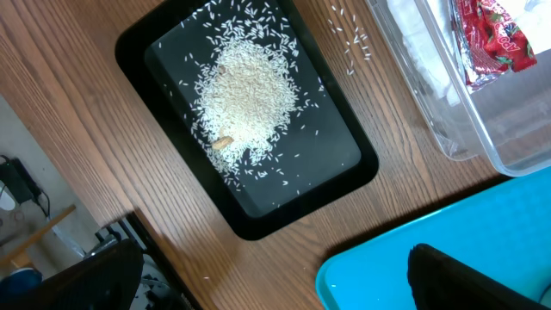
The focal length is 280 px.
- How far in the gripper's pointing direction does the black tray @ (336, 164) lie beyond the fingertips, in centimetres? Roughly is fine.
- Approximately 24 cm.
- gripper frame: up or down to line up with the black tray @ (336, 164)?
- It's down in the gripper's frame.
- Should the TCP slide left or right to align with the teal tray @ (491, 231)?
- The teal tray @ (491, 231)? right.
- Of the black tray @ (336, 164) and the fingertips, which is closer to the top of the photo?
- The black tray @ (336, 164) is closer to the top edge than the fingertips.
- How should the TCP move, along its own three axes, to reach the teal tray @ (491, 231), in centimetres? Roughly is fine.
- The gripper should go 27 cm to the right, 17 cm down and 21 cm forward.
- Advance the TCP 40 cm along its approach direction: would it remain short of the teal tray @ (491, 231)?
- nope
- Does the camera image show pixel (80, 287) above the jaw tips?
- Nope.
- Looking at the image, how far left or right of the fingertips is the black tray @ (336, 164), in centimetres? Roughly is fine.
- Approximately 7 cm to the right.
